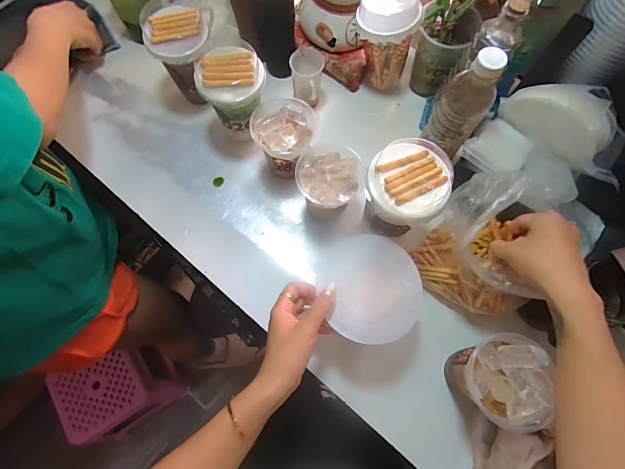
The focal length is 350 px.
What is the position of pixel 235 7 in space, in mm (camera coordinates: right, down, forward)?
(-120, -353, 538)

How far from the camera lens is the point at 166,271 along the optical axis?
1271 mm

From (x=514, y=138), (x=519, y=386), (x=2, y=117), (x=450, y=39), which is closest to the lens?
(x=2, y=117)

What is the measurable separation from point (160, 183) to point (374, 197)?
346mm

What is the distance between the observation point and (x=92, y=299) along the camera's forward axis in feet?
1.73

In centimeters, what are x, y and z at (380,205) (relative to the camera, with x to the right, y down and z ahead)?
(7.5, -3.2, 38.1)

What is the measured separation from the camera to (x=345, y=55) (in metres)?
0.59

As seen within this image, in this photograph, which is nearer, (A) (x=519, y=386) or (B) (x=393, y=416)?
(A) (x=519, y=386)

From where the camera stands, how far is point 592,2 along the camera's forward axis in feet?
1.26

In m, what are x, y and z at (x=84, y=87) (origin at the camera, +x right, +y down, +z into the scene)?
(-0.394, -0.254, 0.595)

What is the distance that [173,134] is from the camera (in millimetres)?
575

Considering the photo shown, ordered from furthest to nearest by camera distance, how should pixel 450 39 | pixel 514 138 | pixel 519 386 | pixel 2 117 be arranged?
1. pixel 450 39
2. pixel 514 138
3. pixel 519 386
4. pixel 2 117

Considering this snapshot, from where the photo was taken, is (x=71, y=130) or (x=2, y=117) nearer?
(x=2, y=117)

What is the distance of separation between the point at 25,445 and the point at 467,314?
144.6 cm

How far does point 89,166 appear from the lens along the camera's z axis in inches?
21.69

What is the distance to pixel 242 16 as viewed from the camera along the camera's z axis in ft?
1.78

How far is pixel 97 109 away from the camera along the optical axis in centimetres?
57.7

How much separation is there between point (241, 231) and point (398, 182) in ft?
0.84

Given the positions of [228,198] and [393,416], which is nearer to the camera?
[393,416]

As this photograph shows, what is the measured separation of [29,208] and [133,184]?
0.14 meters

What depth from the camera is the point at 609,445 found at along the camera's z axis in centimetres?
25.7

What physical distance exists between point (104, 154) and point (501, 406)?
64.0cm

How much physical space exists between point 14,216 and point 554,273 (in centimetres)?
57.7
